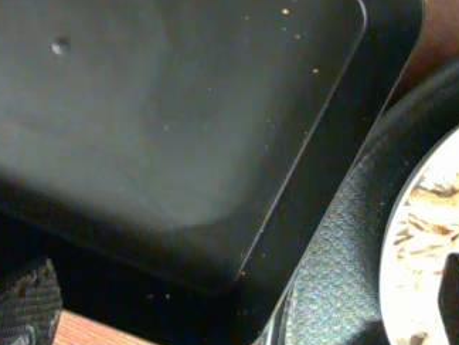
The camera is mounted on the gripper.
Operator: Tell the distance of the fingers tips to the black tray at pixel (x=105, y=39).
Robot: 15.1 centimetres.
